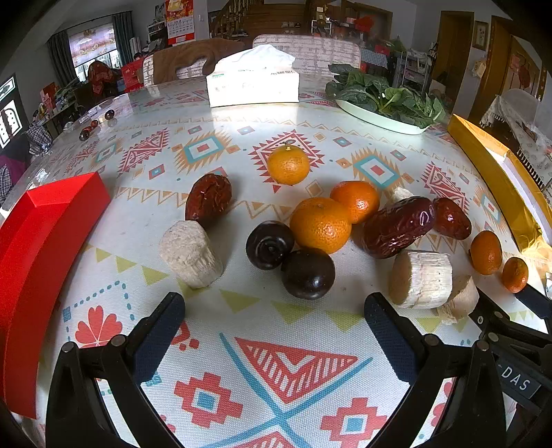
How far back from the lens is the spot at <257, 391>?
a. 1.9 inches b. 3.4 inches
b

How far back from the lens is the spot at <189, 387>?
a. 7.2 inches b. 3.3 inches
b

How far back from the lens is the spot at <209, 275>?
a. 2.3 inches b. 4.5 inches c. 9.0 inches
b

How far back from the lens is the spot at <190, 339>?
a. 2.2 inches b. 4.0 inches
b

